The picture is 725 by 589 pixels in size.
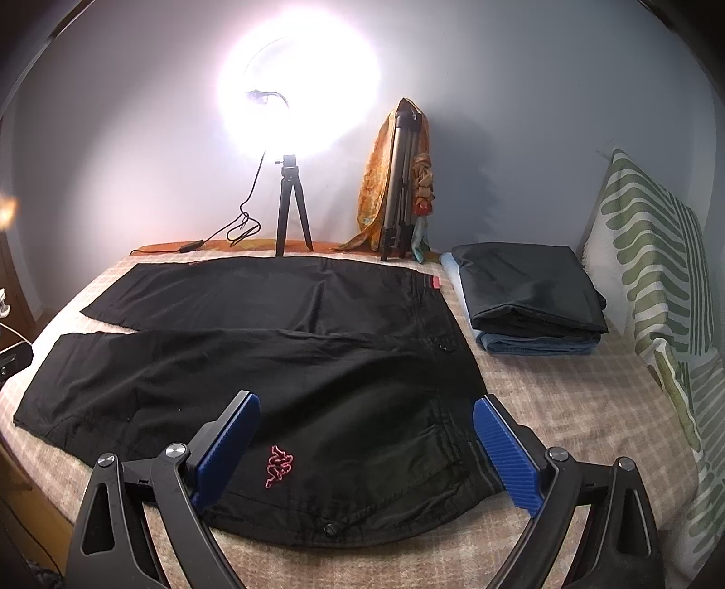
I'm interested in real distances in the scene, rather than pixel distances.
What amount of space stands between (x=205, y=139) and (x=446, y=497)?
0.728m

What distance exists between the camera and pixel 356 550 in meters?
0.157

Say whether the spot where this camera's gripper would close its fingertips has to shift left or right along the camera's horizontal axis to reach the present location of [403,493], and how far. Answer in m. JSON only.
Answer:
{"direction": "right", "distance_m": 0.031}

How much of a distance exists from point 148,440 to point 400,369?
280mm

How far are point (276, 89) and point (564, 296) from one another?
2.052 feet

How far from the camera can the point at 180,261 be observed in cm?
51.7

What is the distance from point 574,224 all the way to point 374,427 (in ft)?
2.288

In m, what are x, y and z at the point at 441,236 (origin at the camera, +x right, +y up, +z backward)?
(0.173, 0.174, -0.596)

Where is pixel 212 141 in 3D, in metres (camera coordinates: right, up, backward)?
(-0.332, 0.377, -0.460)

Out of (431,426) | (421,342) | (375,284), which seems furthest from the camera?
(375,284)

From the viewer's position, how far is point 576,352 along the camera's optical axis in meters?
0.348

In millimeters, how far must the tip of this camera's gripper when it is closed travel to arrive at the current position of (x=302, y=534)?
144

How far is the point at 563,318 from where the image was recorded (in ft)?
1.002

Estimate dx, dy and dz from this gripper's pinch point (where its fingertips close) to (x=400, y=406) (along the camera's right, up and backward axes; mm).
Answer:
(34, -53, -131)

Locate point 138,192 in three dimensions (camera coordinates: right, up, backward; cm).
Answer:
(-58.4, 31.3, -49.5)

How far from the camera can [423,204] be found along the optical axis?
49.7cm

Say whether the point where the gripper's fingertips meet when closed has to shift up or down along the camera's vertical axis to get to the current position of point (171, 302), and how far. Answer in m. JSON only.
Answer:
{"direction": "up", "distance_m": 0.055}

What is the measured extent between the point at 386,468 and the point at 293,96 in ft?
1.995

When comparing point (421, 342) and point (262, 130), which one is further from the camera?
point (262, 130)

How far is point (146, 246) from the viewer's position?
585 mm

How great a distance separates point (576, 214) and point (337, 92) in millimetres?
626

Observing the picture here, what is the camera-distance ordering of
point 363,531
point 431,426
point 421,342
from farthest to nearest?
point 421,342
point 431,426
point 363,531

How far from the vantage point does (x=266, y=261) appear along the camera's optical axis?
0.499 meters

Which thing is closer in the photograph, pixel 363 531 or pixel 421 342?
pixel 363 531

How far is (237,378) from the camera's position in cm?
27.0

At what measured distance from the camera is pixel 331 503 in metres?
0.184
